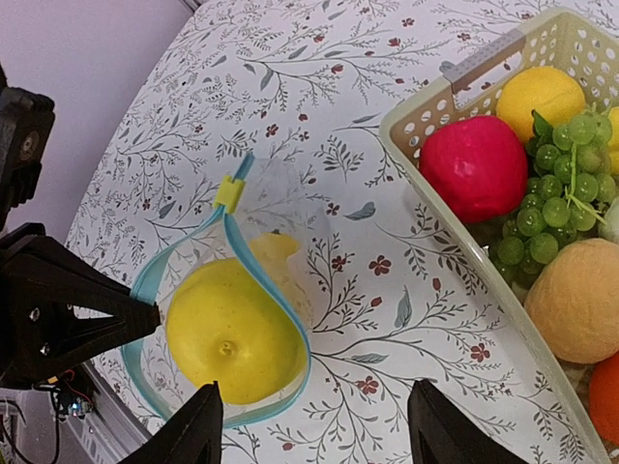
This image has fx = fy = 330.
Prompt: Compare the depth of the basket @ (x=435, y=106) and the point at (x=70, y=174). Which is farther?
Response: the point at (x=70, y=174)

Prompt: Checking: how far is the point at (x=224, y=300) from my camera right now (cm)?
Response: 13.6 centimeters

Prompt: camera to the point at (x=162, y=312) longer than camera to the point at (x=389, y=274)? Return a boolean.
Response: false

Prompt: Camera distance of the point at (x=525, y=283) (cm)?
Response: 19.1 centimeters

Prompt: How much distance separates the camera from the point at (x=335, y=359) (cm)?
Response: 25.1 centimeters

